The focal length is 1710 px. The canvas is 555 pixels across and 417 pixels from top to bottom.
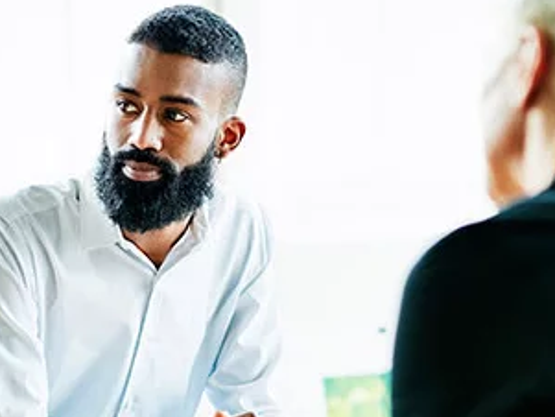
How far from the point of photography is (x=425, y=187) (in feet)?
14.9

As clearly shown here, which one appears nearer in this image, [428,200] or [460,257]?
[460,257]

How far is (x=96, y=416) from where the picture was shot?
9.63 ft

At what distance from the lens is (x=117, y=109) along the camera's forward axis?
9.69ft

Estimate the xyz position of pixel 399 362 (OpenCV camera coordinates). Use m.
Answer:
(0.13, 0.16, 1.78)

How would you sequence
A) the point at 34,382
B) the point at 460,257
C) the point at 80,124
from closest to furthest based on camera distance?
the point at 460,257 < the point at 34,382 < the point at 80,124

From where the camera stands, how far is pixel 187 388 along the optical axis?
9.84ft

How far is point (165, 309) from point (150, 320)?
4cm

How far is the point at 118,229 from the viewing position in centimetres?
290

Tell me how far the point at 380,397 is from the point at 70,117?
103cm

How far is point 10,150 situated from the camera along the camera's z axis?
4.14m

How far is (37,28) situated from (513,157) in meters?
2.38

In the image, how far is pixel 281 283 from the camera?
13.8 ft

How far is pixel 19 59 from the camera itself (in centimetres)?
414

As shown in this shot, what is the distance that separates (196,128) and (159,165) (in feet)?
0.34

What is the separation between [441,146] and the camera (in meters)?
4.60

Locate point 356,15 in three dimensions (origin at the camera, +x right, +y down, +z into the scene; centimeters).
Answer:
(21, -50, 451)

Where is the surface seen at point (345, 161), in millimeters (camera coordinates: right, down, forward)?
(177, -123, 4506)

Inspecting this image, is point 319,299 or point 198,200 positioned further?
point 319,299

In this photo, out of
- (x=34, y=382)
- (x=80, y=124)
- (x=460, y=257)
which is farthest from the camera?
(x=80, y=124)

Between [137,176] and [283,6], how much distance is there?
5.29 ft

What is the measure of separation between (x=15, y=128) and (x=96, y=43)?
293 mm

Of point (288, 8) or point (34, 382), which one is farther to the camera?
point (288, 8)
